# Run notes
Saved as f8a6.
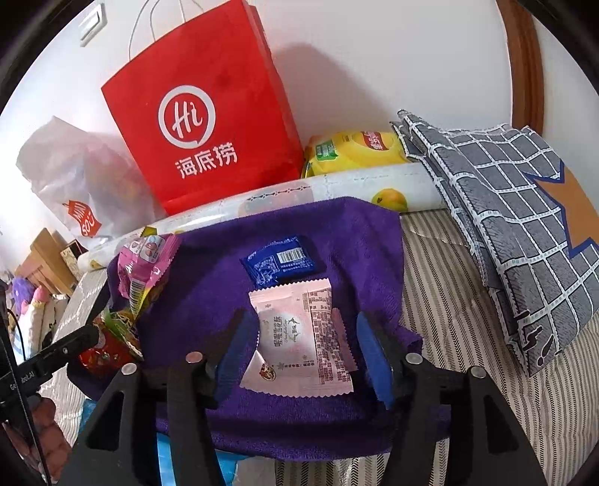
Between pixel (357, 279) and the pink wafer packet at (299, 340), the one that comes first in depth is the pink wafer packet at (299, 340).
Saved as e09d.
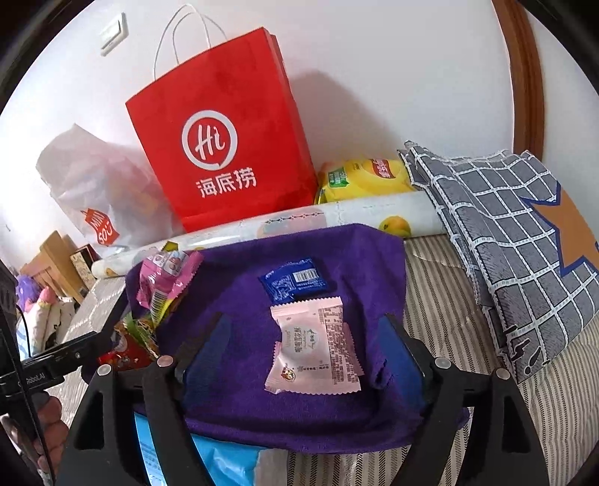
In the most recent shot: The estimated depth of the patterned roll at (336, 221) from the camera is 10.0 inches.
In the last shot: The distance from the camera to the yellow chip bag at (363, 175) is 12.2 inches.
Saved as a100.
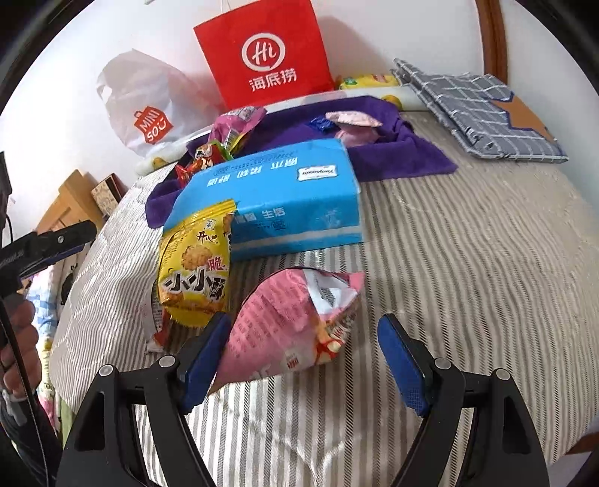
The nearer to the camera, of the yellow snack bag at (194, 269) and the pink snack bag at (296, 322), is the pink snack bag.
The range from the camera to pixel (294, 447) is 3.9 inches.
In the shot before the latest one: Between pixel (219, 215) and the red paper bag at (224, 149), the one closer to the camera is the red paper bag at (224, 149).
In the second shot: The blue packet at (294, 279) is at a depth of 9.0 inches.
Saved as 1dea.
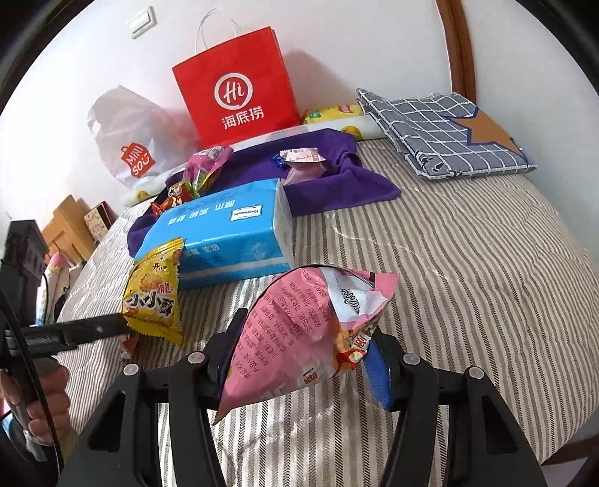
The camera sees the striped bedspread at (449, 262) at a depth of 6.8 inches.
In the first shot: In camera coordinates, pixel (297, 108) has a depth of 12.4 inches.
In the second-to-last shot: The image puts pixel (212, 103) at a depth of 16.1 inches.
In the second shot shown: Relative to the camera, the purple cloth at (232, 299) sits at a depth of 9.6 inches.
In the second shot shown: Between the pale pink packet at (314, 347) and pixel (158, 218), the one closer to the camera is the pale pink packet at (314, 347).
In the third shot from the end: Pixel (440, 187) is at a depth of 7.9 inches.
